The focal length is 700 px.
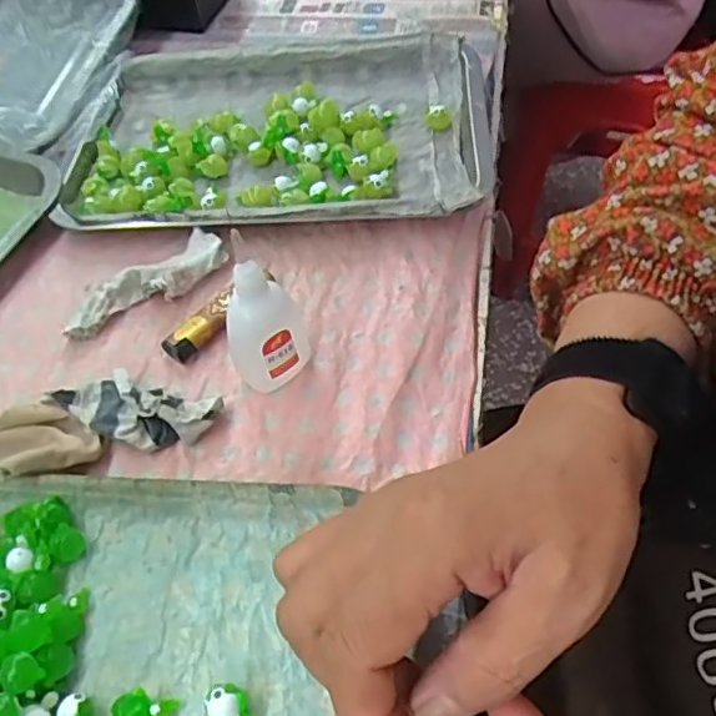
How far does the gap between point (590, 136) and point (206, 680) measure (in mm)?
1243

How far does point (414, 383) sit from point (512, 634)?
204 mm

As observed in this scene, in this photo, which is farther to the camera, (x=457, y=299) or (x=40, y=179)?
(x=40, y=179)

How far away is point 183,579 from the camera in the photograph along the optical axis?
1.091ft

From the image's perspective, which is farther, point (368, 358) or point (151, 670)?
point (368, 358)

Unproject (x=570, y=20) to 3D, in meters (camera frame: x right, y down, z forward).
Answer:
(0.295, -0.467, 0.968)

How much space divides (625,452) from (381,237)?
10.37 inches

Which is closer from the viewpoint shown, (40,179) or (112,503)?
(112,503)

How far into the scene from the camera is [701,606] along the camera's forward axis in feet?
0.93

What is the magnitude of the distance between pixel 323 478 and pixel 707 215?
222 millimetres

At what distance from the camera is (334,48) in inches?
22.50

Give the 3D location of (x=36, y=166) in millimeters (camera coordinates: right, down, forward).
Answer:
(-234, -139, 508)

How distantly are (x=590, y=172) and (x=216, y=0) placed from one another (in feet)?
3.69

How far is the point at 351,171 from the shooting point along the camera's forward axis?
49.1 cm

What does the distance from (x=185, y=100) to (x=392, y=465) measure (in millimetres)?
379

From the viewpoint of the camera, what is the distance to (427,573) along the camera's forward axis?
210mm

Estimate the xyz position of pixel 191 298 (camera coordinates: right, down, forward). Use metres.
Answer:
(-0.107, -0.038, 0.447)

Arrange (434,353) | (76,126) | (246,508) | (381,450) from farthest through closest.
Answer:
(76,126)
(434,353)
(381,450)
(246,508)

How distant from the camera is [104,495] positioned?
349 mm

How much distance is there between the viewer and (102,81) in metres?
0.54

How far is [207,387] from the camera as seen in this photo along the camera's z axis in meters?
0.41

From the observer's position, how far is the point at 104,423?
377 mm

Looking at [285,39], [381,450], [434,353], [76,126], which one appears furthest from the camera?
[285,39]
